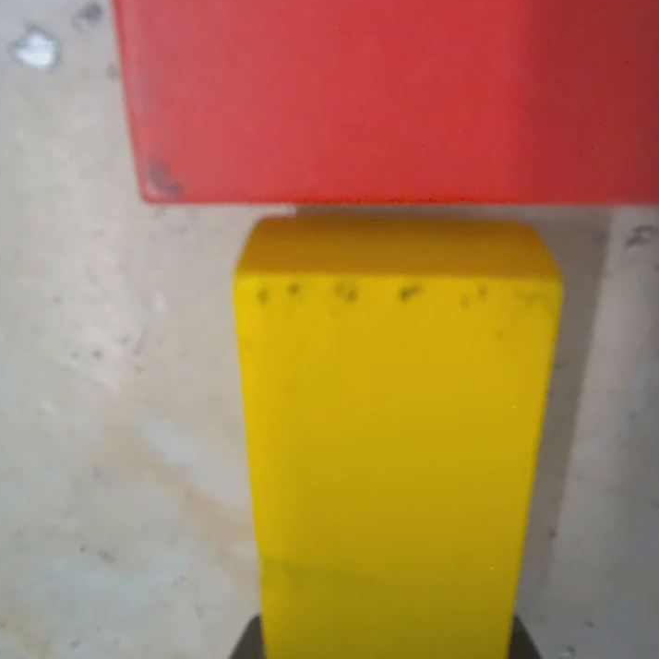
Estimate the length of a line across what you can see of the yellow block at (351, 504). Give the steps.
Actual size ≈ 3.0 cm
Edges: (254, 504), (528, 504)
Size in pixels = 528 − 254 = 274 px
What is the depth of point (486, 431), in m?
0.064
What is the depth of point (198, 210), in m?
0.072
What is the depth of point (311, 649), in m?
0.075
